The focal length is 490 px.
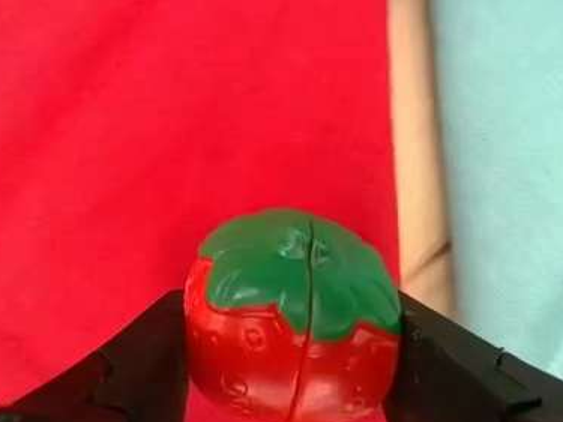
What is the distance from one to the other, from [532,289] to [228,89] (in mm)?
84

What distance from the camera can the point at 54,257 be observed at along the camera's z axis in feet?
0.372

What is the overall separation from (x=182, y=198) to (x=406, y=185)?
0.053m

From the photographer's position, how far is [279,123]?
0.115 m

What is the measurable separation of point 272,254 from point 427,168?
51mm

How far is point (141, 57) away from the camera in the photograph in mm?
114

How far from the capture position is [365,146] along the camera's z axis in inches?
4.57

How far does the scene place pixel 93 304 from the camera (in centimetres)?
11.4

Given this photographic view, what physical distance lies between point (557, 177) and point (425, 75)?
0.038 metres

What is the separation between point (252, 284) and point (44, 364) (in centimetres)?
6.6

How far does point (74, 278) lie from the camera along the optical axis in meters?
0.114

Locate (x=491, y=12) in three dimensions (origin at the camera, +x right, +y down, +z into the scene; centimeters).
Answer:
(4.7, -4.5, 11.8)

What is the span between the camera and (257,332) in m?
0.081

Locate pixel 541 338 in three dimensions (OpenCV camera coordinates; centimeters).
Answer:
(5.9, 3.0, 11.9)

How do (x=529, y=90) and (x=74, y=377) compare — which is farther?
(x=529, y=90)

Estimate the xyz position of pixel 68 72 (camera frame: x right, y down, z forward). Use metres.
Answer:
(-0.052, -0.034, 0.113)

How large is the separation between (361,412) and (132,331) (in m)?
0.042

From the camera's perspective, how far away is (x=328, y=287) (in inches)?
3.33

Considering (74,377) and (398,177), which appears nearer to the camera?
(74,377)

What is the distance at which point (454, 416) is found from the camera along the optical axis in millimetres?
65
